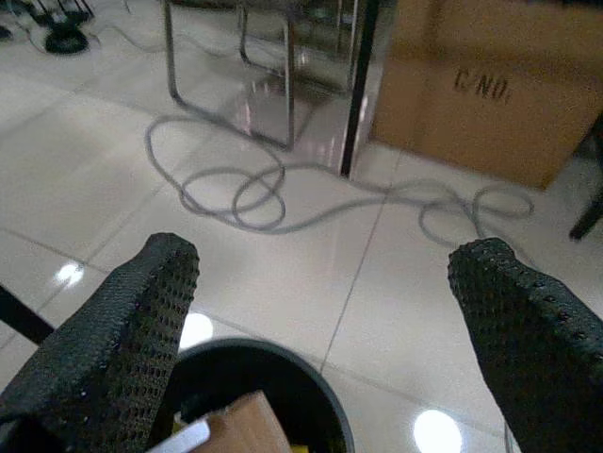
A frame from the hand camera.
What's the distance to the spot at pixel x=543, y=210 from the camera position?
about 94.3 cm
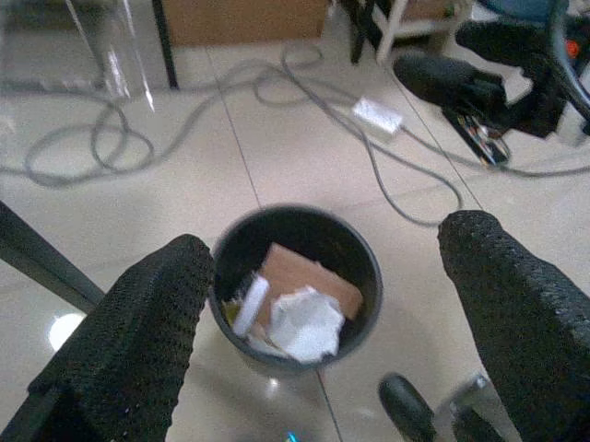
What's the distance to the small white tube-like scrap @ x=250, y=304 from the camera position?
about 55.2 cm
